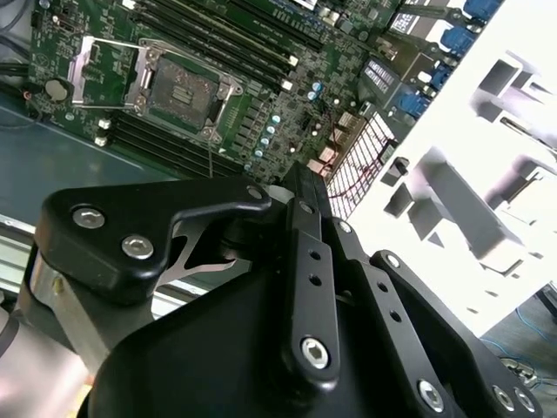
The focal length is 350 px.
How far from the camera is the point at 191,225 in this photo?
94mm

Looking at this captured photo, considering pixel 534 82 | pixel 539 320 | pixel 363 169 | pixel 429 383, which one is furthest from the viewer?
pixel 539 320

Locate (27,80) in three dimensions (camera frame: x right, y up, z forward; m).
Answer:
(-0.251, 0.127, 0.343)

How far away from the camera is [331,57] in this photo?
0.313m

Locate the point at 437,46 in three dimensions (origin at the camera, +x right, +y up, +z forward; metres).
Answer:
(0.098, 0.098, 0.208)

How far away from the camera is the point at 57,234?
0.225 ft

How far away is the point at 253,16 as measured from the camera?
29.8 centimetres

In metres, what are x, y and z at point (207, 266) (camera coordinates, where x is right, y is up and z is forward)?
(-0.021, -0.018, 0.106)

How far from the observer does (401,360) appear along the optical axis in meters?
0.069

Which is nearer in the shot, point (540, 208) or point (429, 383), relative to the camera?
point (429, 383)

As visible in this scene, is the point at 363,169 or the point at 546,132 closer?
the point at 363,169

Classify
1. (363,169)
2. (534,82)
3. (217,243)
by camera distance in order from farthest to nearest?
(534,82)
(363,169)
(217,243)

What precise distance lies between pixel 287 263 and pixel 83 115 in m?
0.350

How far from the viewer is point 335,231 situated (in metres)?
0.118

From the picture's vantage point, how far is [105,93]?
0.339 metres

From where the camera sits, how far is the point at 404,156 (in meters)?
0.202

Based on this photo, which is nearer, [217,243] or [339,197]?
[217,243]

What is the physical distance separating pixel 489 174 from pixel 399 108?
226 millimetres

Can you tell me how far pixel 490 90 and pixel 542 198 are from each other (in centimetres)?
15.7

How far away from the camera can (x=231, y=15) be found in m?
0.298

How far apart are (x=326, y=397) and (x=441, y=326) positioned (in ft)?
0.156

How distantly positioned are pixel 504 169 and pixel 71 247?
43.1 cm

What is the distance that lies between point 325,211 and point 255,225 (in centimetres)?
3.5
